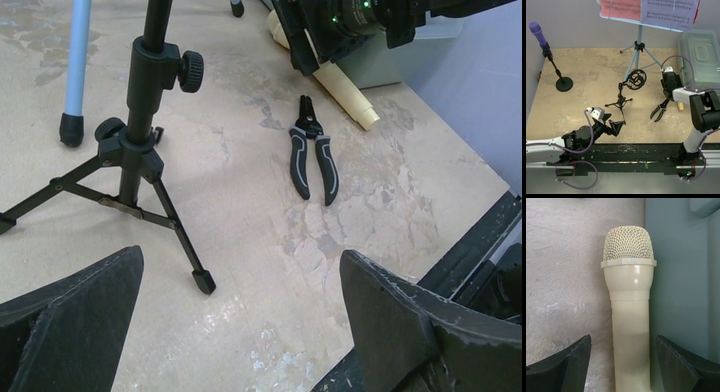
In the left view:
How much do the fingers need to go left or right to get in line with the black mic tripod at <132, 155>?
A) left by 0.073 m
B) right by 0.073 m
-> A
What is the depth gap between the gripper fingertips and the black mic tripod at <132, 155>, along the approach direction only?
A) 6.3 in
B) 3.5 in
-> B
